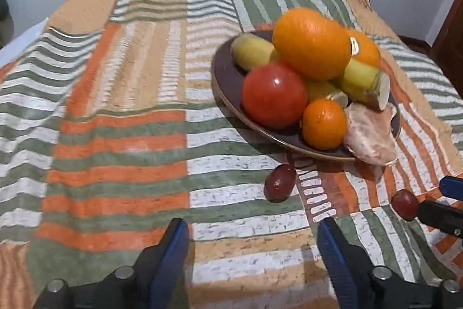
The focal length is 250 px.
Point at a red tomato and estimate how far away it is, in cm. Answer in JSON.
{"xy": [275, 97], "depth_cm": 16.8}
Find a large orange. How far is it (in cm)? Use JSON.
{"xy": [309, 41], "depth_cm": 15.8}
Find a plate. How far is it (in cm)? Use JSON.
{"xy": [227, 75], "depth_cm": 21.6}
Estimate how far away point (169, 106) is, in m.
0.201
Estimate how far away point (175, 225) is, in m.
0.118
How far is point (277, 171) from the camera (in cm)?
17.3
